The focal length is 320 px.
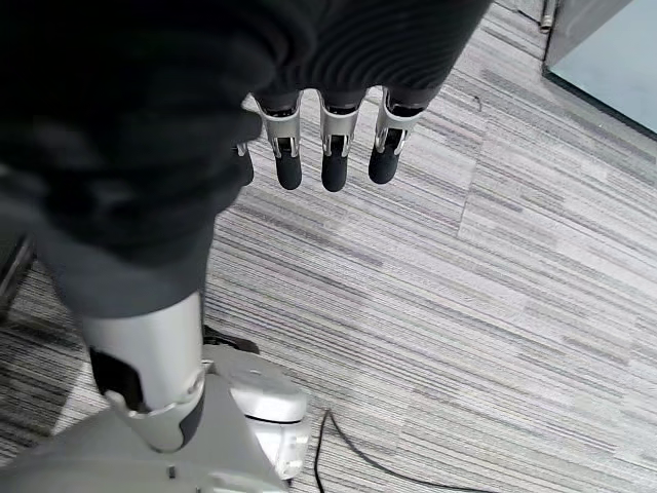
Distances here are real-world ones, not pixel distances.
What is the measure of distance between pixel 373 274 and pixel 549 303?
0.396m

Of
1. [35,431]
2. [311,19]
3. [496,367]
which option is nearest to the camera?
[311,19]

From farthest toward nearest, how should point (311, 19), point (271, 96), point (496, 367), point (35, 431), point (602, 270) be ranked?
point (602, 270), point (496, 367), point (35, 431), point (271, 96), point (311, 19)

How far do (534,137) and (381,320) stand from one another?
56.4 centimetres

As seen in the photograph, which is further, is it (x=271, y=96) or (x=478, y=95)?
(x=478, y=95)

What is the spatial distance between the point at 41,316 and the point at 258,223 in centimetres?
36.6

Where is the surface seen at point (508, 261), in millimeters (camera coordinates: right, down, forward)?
(413, 3, 689)

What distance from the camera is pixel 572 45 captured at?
707 millimetres

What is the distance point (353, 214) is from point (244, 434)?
1.649ft

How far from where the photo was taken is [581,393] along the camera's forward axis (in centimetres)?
67.2

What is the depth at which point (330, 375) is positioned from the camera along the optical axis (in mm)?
580

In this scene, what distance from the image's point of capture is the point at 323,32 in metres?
0.068

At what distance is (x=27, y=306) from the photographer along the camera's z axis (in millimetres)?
499

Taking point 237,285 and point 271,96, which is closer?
point 271,96

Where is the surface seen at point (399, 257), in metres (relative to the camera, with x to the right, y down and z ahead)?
(0.173, -0.006, 0.645)

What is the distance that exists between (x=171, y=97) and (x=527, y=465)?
0.831m

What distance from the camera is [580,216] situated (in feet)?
2.436

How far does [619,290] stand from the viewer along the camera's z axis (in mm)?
732

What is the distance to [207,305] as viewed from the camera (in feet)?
1.847

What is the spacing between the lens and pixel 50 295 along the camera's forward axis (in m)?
0.509

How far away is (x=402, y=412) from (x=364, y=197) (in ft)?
1.349

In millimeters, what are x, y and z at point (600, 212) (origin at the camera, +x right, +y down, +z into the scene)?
(665, -111, 755)

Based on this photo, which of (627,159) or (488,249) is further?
(627,159)
